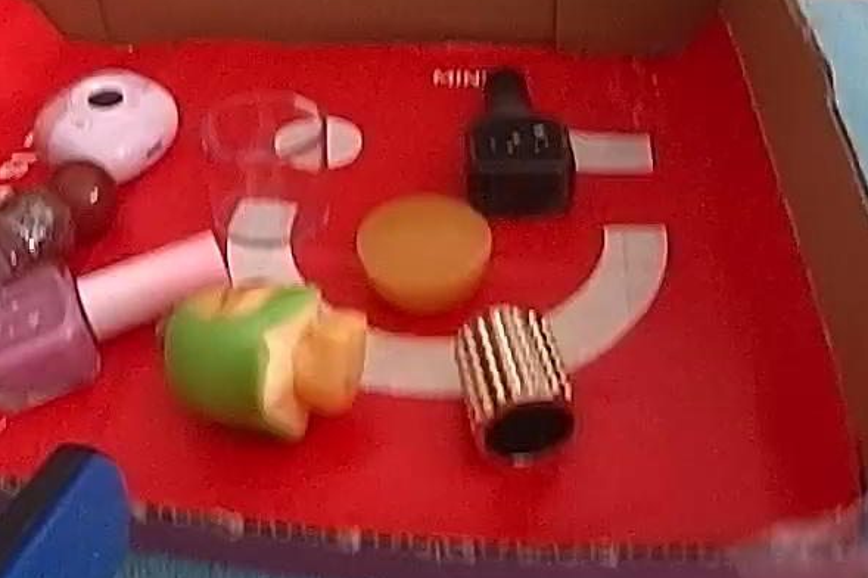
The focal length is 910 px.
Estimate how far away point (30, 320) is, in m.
0.217
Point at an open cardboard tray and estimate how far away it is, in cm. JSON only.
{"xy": [834, 202], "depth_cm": 19.8}
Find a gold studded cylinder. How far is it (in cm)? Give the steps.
Pixel: (518, 382)
Endpoints: (494, 307), (534, 460)
Apparent size = √((534 − 494)² + (460 − 307)²) = 158 px
Actual size ≈ 3.8 cm
Depth = focal length × actual size ÷ apparent size = 910 × 3.8 ÷ 158 = 21.9 cm
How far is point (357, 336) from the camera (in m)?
0.210
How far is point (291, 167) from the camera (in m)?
0.313
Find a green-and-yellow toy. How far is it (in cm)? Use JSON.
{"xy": [260, 357], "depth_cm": 19.3}
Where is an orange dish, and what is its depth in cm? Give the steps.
Pixel: (425, 254)
Endpoints: (357, 255), (491, 255)
Apparent size = 491 − 357 = 134 px
Actual size ≈ 3.7 cm
Depth = focal length × actual size ÷ apparent size = 910 × 3.7 ÷ 134 = 25.1 cm
